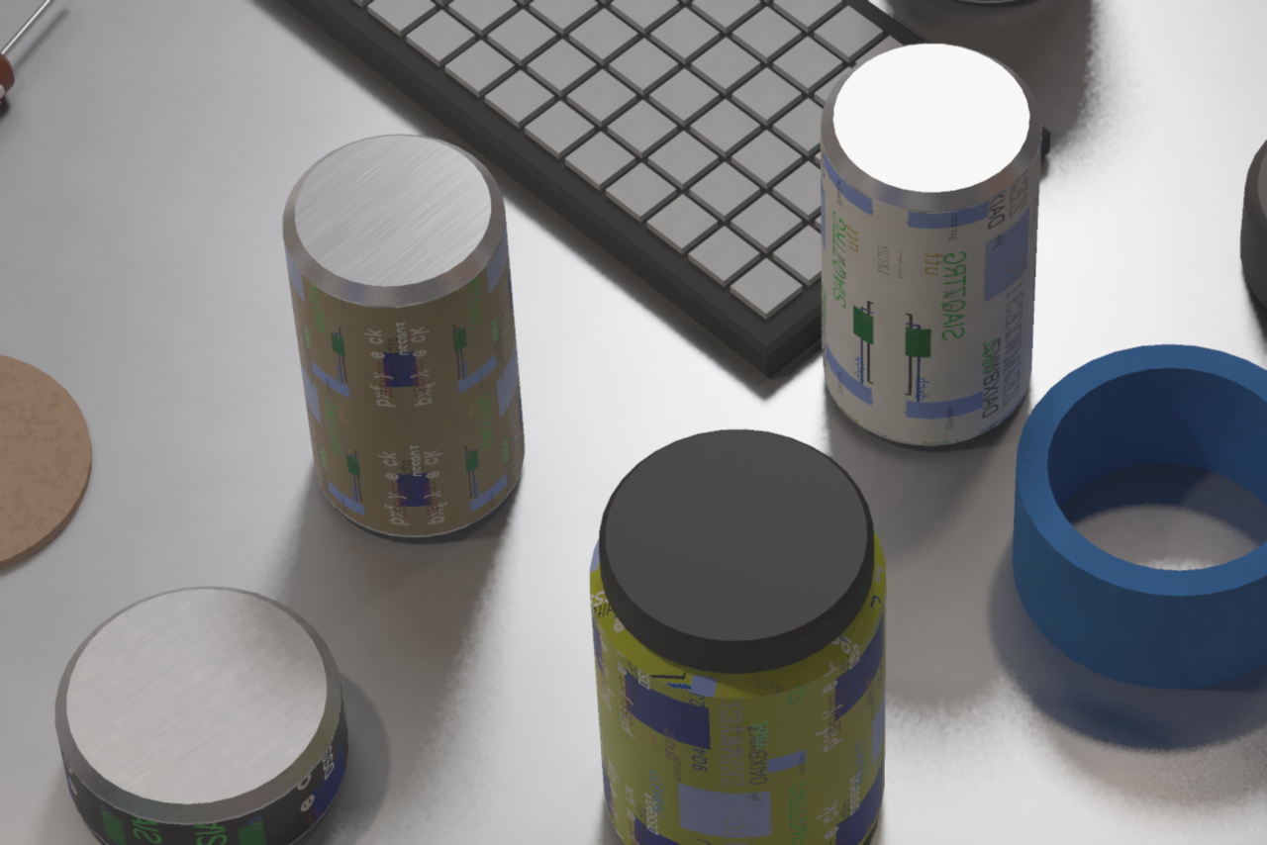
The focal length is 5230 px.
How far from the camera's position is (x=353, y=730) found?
1576 mm

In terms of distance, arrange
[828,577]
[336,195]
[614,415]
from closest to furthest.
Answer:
[828,577], [336,195], [614,415]

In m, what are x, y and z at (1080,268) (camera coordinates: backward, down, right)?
(-1.676, -0.049, 0.143)

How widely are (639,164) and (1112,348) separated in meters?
0.16

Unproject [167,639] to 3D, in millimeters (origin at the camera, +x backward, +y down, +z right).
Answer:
(-1556, 65, -139)

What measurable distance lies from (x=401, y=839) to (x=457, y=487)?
11.5 centimetres

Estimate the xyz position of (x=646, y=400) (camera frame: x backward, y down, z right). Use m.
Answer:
(-1.650, -0.007, 0.004)

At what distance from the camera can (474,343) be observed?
1.55 m

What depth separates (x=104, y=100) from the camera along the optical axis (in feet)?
5.69

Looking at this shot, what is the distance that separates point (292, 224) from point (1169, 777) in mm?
308

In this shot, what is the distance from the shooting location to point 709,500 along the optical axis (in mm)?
1464

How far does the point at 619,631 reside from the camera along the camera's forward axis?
1458 mm

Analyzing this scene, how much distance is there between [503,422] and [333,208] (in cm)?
9.6

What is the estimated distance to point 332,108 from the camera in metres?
1.73

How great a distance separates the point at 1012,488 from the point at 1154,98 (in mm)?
168

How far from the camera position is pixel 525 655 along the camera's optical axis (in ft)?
5.22

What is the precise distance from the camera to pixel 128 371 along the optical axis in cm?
166.4

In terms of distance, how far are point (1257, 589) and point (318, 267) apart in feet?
0.96

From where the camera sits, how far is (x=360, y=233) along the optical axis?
5.041ft

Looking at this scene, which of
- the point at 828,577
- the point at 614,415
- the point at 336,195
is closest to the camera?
the point at 828,577

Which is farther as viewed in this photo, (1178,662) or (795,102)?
(795,102)
